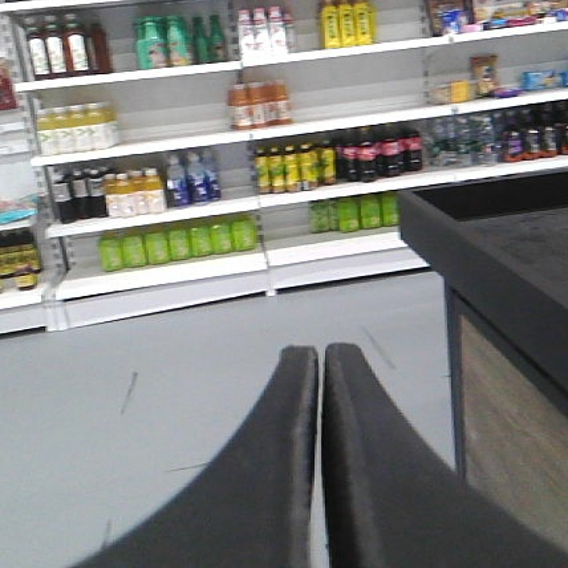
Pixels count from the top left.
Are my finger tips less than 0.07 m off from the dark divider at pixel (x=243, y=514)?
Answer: Yes
